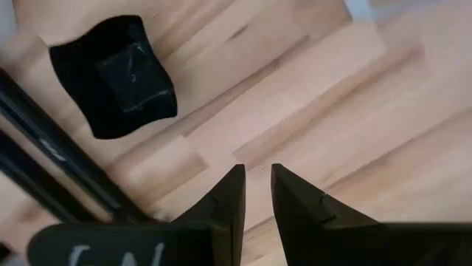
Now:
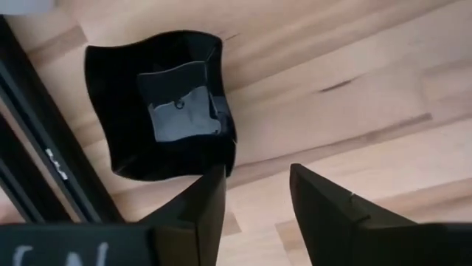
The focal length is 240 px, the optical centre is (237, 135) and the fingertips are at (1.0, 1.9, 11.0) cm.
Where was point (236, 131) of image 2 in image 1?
[175, 91]
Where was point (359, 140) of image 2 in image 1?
[269, 67]
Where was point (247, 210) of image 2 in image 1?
[207, 147]
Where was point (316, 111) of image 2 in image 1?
[231, 55]
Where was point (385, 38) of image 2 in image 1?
out of view
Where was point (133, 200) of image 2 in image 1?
[119, 167]
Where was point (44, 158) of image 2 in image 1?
[41, 147]
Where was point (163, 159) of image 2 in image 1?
[130, 124]
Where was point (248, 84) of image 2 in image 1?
[176, 49]
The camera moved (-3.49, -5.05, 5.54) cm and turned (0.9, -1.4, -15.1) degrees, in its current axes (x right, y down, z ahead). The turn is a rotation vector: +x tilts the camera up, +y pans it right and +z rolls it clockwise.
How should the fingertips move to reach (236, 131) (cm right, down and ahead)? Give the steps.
In image 1: (175, 91)
Lens distortion: small
Without the rotation = (175, 91) rotated by (-0.9, 1.4, 15.1) degrees = (194, 81)
Disparity in y = 81 - 131 = -50 px
Pixels from centre = 81 - 135 = -54 px
Depth = (focal length * move down - pixels from centre * move ahead) / disparity = (240 * (-5.05) - (-54) * 5.54) / (-50) = (-1212 - (-299.16)) / (-50) = -912.84 / (-50) = 18.3 cm
Right of the camera = (x - centre x) * depth / focal length = (236 - 237) * 18.3 / 240 = -0.1 cm
Down from the camera = (y - centre y) * depth / focal length = (131 - 135) * 18.3 / 240 = -0.3 cm
From the fingertips = (right, down, depth) - fingertips = (-0.1, -0.3, 18.3) - (1.0, 1.9, 11.0) = (-1.1, -2.2, 7.3) cm
Between the fingers? no
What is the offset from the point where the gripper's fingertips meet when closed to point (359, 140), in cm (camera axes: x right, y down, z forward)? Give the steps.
In image 1: (269, 67)
Lens distortion: small
Without the rotation = (269, 67) rotated by (-0.9, 1.4, 15.1) degrees = (291, 82)
Disparity in x = 291 - 359 = -68 px
Pixels from centre = 291 - 237 = 54 px
Depth = (focal length * move right - pixels from centre * move ahead) / disparity = (240 * (-3.49) - 54 * 5.54) / (-68) = (-837.6 - 299.16) / (-68) = -1136.76 / (-68) = 16.7 cm
Right of the camera = (x - centre x) * depth / focal length = (359 - 237) * 16.7 / 240 = 8.5 cm
Down from the camera = (y - centre y) * depth / focal length = (140 - 135) * 16.7 / 240 = 0.3 cm
From the fingertips = (right, down, depth) - fingertips = (8.5, 0.3, 16.7) - (1.0, 1.9, 11.0) = (7.5, -1.6, 5.7) cm
Between the fingers? no
